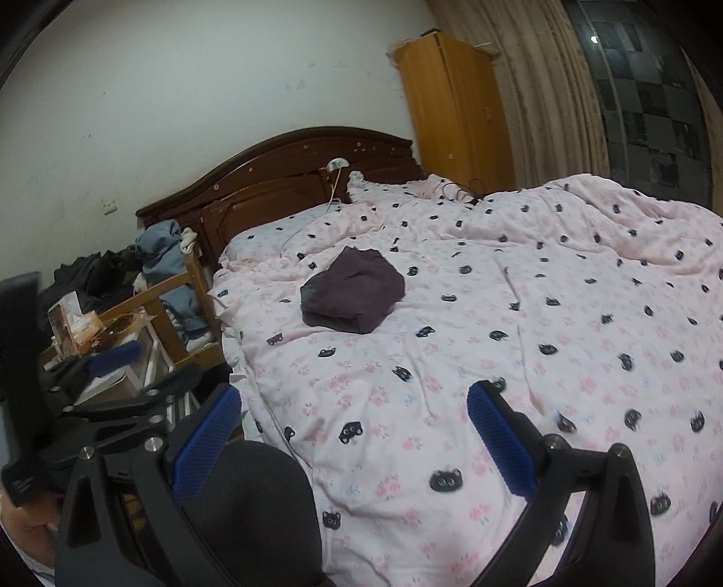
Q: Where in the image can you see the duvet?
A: (520, 316)
